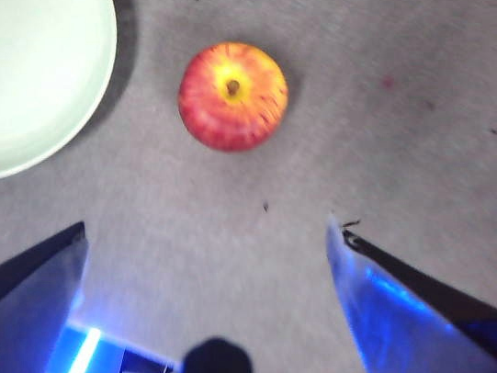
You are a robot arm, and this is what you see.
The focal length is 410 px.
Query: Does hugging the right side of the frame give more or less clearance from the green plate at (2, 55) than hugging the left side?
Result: more
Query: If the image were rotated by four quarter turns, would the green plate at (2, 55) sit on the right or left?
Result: left
